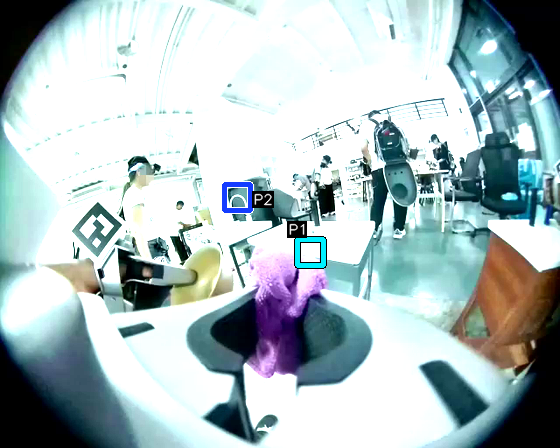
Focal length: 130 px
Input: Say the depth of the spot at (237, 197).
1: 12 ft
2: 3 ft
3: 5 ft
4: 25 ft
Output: 3
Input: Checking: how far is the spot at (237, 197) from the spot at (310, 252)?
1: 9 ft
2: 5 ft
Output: 2
